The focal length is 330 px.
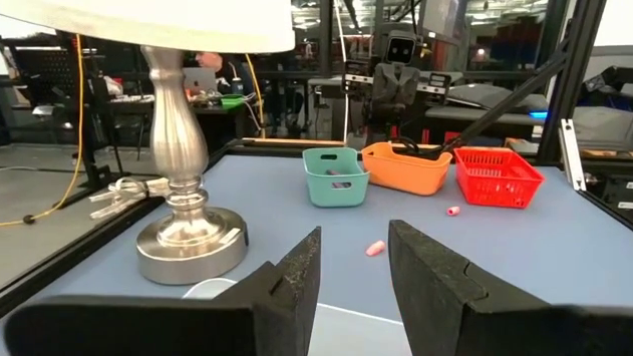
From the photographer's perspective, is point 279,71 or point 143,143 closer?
point 279,71

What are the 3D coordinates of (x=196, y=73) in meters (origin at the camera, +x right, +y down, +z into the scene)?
(-0.866, -0.749, 2.339)

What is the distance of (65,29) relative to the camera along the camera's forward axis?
0.210m

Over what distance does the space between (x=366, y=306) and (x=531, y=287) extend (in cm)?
18.3

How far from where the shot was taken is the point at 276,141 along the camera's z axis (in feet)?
2.986

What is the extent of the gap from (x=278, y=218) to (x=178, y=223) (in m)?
0.157

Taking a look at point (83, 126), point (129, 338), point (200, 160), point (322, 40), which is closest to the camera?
point (129, 338)

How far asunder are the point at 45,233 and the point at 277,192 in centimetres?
210.3

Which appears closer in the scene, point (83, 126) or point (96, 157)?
point (83, 126)

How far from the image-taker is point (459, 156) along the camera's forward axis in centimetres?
63.8

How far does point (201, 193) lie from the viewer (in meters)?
0.385

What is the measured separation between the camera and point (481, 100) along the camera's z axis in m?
1.005

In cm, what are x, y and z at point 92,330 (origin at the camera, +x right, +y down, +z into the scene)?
(-2.5, 1.7, 3.6)

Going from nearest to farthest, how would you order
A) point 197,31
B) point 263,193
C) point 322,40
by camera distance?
point 197,31 < point 263,193 < point 322,40

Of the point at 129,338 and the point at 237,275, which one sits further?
the point at 237,275

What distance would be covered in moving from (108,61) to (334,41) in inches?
82.84

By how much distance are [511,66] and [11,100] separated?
4842mm

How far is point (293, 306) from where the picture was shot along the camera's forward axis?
0.058 meters

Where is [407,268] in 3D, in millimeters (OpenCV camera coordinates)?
(24, 24, 86)

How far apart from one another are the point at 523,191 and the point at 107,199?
631mm

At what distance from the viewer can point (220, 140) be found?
8.153ft

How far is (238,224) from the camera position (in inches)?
16.17

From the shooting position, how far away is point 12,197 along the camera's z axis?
243.1 cm
